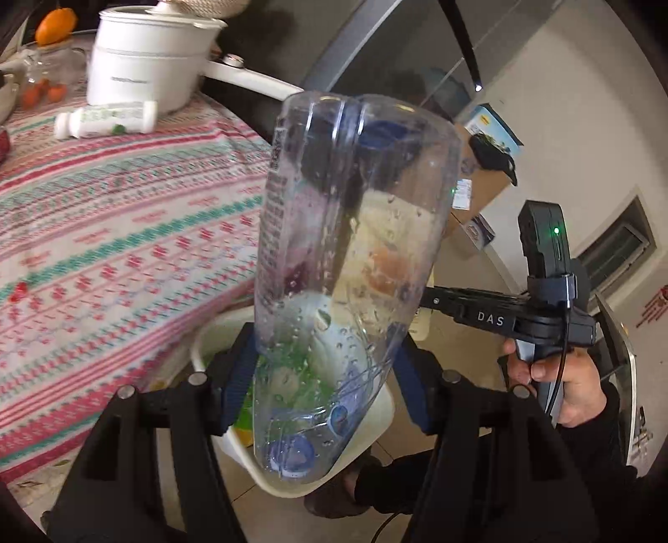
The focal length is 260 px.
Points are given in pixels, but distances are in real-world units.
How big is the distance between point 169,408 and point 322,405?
6.3 cm

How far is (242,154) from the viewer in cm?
39.2

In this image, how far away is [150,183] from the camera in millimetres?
261

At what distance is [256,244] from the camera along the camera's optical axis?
0.29 metres

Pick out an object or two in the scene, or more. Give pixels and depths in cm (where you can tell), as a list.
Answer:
- white bin (200,338)
- white long-handled pot (141,62)
- striped patterned cloth (125,230): 21.2 cm

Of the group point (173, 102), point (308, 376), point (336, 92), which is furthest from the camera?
point (336, 92)

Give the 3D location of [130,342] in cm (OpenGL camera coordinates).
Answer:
(-16.7, -6.9, -16.9)

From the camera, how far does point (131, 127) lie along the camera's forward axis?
271 millimetres

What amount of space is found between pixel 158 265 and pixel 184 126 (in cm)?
28.7

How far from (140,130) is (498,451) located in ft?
1.64

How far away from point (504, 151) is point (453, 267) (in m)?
0.79

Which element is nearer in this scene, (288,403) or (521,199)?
(288,403)

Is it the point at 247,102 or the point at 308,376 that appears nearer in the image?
the point at 308,376

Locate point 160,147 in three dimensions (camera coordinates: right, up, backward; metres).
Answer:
(-0.245, 0.175, -0.301)

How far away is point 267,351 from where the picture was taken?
100 mm

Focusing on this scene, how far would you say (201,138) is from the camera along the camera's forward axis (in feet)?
1.18

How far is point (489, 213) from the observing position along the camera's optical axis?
209.2 cm

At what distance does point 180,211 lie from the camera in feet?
0.88
